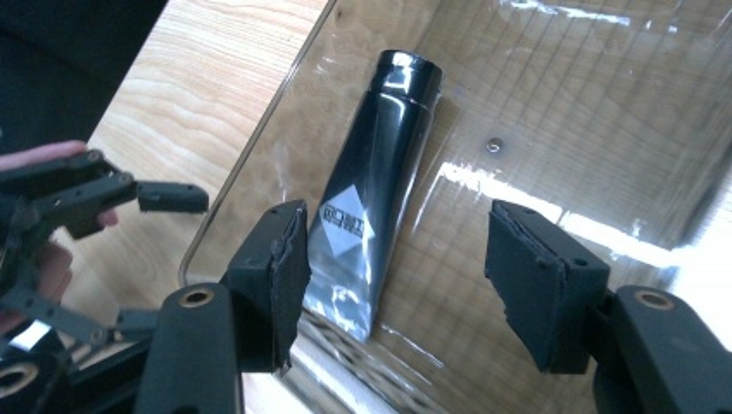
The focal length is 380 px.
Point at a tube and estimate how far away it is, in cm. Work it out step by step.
Pixel: (354, 230)
Endpoints: (329, 318), (406, 53)
Apparent size = √((406 − 329)² + (318 − 53)²) = 276 px
Physical size ≈ 14.3 cm
Distance = focal length × physical size ÷ apparent size = 380 × 14.3 ÷ 276 = 19.7 cm
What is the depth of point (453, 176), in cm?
20.4
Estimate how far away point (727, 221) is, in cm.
15.0
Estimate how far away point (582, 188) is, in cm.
17.6
